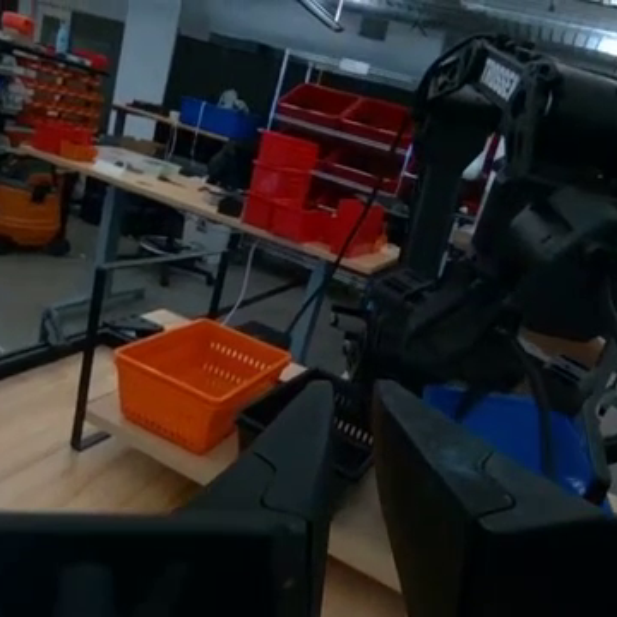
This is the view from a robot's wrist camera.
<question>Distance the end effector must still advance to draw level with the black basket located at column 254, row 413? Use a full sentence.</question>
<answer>Projected onto the approach axis, the distance from the fingertips to the black basket located at column 254, row 413 comes to 31.5 cm.</answer>
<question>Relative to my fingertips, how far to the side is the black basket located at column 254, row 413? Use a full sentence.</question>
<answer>The lateral move that lines the hand up with the black basket located at column 254, row 413 is 5.7 cm left.</answer>
